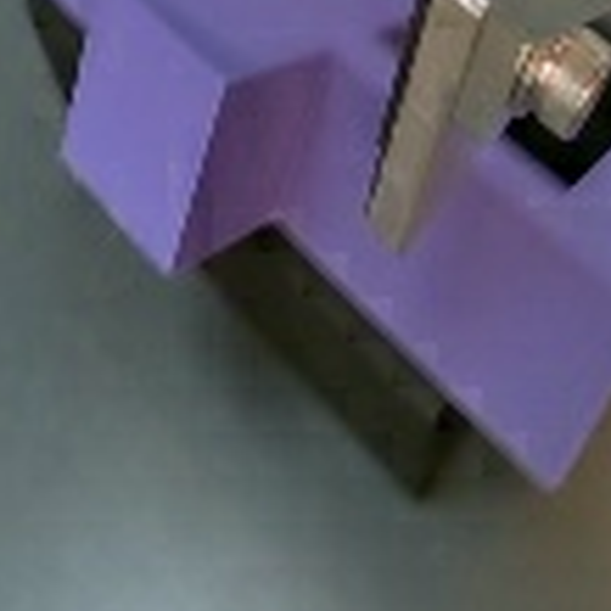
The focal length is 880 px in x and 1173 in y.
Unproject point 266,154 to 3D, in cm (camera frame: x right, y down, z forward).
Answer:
(-0.7, -2.1, 16.3)

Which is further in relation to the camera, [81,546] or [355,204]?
[81,546]

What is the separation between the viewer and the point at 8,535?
0.213 m

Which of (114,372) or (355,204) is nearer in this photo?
(355,204)

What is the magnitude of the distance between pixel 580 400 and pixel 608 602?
6.3cm

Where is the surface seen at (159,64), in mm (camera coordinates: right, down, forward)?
(-24, -30, 145)

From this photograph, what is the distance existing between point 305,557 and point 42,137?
0.115m

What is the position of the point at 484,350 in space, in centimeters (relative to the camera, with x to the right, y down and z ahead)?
(3.1, 0.5, 16.4)

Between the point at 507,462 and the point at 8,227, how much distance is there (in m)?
0.137

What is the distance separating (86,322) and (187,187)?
0.299 ft

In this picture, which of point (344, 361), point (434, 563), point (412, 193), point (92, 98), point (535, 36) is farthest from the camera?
point (434, 563)

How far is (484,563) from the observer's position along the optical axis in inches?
8.24

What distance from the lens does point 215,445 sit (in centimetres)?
21.9

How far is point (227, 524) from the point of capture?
21.3cm

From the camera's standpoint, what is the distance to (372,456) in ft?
0.710

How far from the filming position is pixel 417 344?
171 mm

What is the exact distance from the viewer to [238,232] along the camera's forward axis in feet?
0.560

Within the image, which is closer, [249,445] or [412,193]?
[412,193]

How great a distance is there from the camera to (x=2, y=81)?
0.253m

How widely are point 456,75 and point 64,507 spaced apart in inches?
5.50

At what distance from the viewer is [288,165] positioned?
0.174 meters

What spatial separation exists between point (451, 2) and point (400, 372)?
0.241ft

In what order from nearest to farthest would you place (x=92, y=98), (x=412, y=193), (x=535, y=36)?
(x=535, y=36) → (x=412, y=193) → (x=92, y=98)
